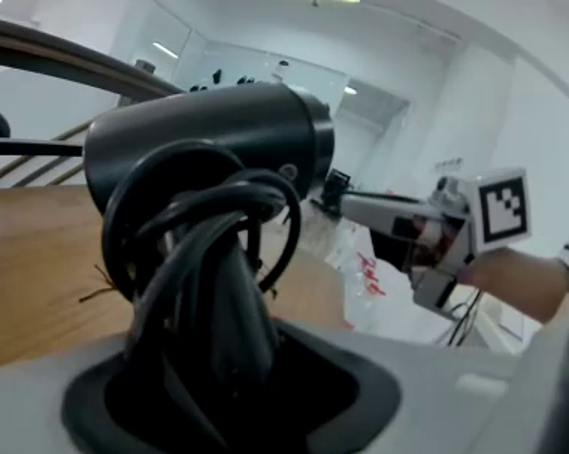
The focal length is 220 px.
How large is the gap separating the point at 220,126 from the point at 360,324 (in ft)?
6.884

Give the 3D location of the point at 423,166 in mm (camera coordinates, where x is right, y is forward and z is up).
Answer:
(1780, 2737, 718)

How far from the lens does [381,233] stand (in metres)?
0.270

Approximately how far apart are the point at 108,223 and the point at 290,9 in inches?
172.16

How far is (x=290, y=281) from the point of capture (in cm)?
54.7

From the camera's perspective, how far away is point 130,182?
0.258 feet

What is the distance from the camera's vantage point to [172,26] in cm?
248.8

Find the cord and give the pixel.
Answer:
[197, 233]

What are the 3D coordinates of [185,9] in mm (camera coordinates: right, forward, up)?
(-1313, 2405, 3449)

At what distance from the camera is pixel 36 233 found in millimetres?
208

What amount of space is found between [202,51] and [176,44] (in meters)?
0.610

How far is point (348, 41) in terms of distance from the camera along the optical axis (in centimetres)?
289.8

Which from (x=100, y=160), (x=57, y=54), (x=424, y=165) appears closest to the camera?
(x=100, y=160)

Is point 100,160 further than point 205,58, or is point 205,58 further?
point 205,58

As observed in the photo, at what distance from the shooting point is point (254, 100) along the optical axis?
110 mm

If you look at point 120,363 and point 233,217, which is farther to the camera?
point 233,217

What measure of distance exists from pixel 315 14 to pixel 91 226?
4.204 m

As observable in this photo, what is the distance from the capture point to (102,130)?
8.4cm
